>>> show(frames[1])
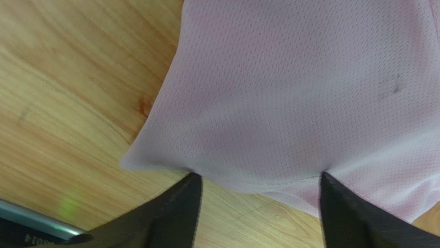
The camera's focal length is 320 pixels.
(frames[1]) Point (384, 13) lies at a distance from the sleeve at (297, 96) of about 40mm.
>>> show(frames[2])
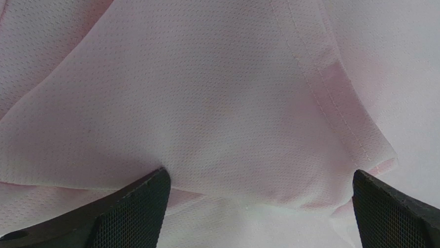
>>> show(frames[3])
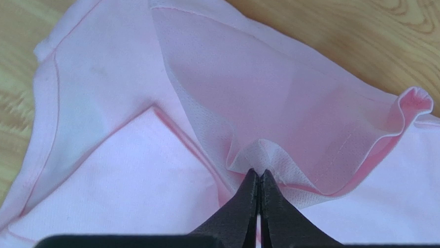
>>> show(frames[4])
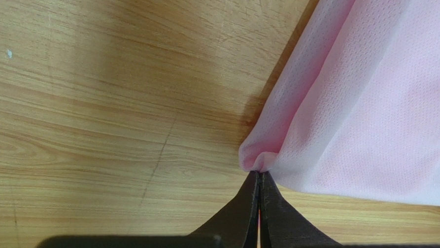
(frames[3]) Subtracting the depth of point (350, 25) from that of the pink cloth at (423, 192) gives 51mm.
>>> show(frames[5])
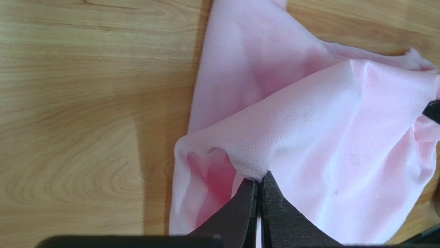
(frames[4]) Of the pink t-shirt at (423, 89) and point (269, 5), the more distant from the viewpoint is the pink t-shirt at (423, 89).
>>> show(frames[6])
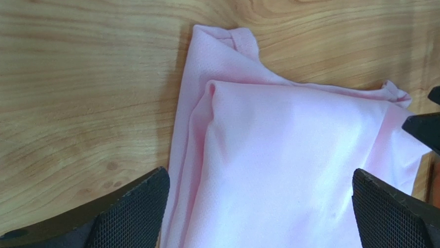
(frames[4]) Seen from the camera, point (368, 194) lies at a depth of 186mm.
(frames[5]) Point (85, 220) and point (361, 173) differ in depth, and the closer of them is point (85, 220).
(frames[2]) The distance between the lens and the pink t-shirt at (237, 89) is 138mm.
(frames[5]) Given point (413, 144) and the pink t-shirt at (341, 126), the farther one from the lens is point (413, 144).
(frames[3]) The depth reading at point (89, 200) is 251mm.
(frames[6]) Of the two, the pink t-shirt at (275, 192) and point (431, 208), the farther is the pink t-shirt at (275, 192).
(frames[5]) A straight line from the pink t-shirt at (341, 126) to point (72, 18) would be 160mm long.
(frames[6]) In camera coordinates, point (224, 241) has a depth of 202mm.
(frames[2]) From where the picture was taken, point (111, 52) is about 120mm away.
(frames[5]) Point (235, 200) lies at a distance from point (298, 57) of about 124mm.
